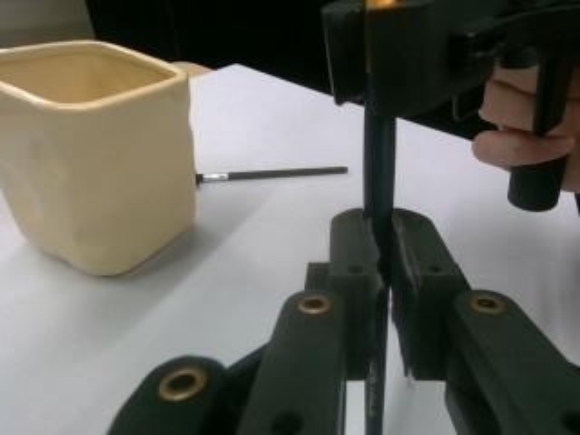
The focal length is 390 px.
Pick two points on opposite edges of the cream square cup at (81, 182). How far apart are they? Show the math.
True size: about 13.2 cm
Endpoints: (69, 43), (90, 274)
Size in pixels = sqrt((90 - 69)^2 + (274 - 43)^2) = 232 px
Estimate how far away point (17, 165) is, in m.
0.190
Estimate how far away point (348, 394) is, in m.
0.200
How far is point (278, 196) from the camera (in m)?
0.329
